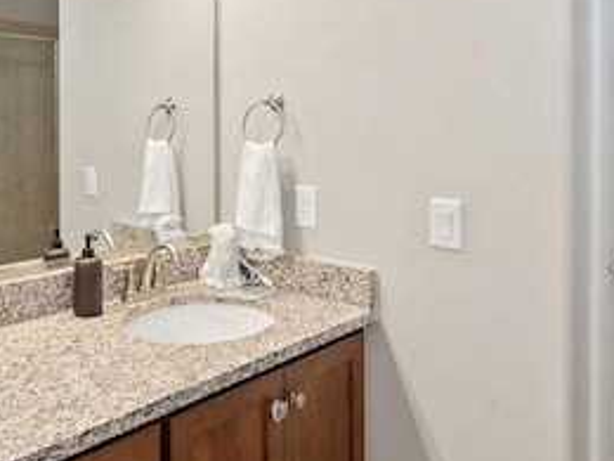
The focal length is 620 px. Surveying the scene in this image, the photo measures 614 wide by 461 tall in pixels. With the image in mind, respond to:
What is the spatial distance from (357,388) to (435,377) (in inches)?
7.8

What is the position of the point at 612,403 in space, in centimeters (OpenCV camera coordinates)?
(88, 50, 222)

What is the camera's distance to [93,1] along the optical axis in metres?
1.66

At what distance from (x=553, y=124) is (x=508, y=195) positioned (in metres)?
0.18

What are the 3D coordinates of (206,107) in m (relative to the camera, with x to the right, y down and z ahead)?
(-0.33, -0.40, 1.95)

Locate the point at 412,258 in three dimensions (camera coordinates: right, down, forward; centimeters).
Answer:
(24, 6, 167)

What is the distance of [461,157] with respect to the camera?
5.13ft

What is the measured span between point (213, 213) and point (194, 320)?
400mm

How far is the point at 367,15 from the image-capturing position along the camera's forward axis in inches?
64.8

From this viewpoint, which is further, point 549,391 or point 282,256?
point 282,256

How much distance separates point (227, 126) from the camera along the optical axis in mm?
1958

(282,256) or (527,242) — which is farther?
(282,256)

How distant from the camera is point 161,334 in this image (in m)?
1.66

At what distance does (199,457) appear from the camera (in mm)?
1222

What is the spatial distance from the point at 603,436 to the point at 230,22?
1444 mm

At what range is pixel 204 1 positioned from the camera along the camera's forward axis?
191 centimetres

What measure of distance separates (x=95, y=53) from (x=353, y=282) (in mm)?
967

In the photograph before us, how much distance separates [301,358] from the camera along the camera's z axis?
4.91 feet

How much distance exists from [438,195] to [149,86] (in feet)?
2.93

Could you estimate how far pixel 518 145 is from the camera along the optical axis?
150 centimetres
